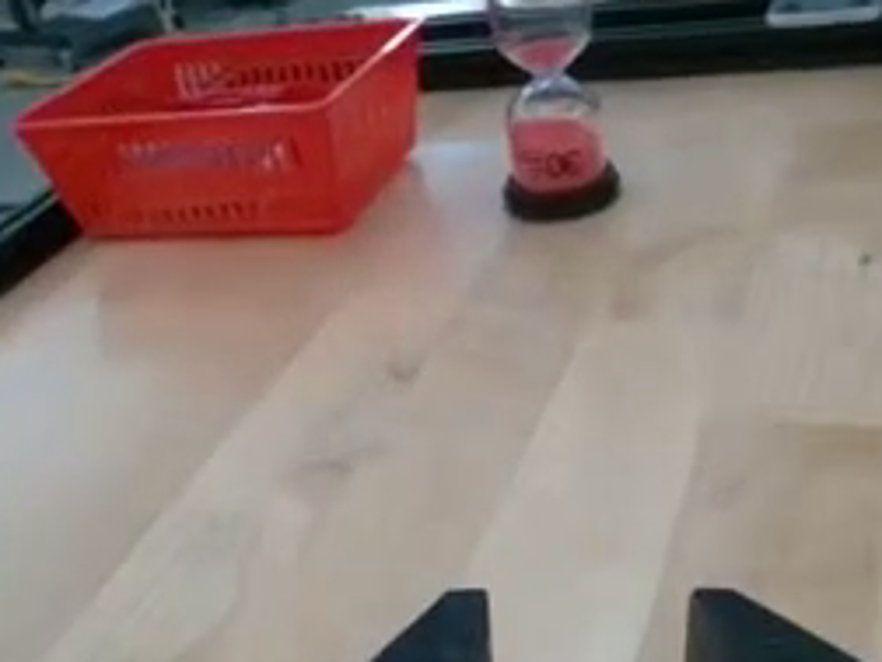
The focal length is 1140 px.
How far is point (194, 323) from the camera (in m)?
0.410
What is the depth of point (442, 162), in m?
0.500
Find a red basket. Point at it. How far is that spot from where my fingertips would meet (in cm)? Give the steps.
Where the fingertips would meet: at (579, 628), depth ≈ 11.0 cm
Red basket: at (229, 134), depth ≈ 44.0 cm
Ahead = object depth − fingertip depth = 44.0 − 11.0 = 33.0 cm
Right of the fingertips ≈ -10.5 cm
Down from the fingertips ≈ -13.3 cm
Straight-line distance = √(ahead² + right² + down²) = √(33.0² + (-10.5)² + (-13.3)²) = 37.1 cm
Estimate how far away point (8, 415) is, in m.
0.378
